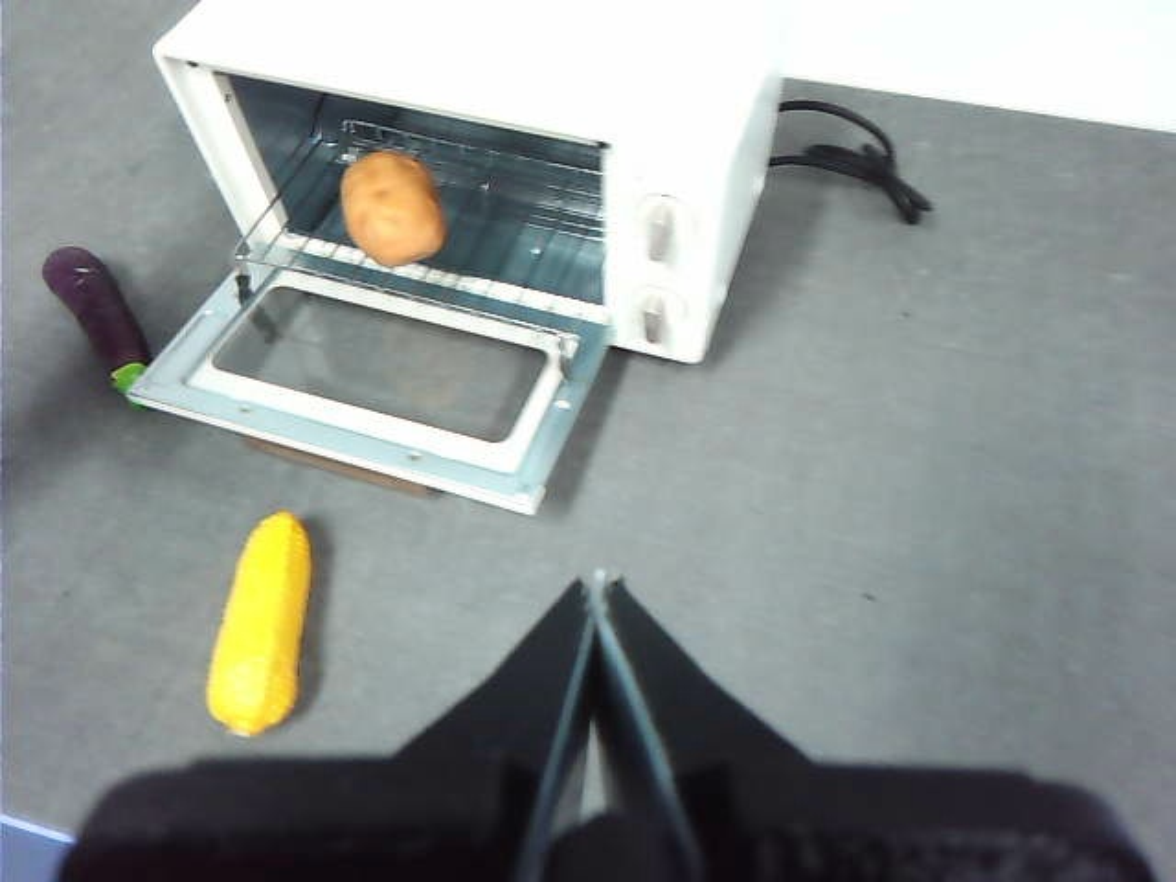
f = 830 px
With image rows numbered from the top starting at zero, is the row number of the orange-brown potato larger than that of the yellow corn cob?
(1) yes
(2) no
(2) no
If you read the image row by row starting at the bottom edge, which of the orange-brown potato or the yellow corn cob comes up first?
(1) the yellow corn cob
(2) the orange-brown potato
(1) the yellow corn cob
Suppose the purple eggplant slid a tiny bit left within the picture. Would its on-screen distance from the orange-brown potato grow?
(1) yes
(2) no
(1) yes
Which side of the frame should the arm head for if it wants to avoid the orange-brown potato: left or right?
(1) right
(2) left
(1) right
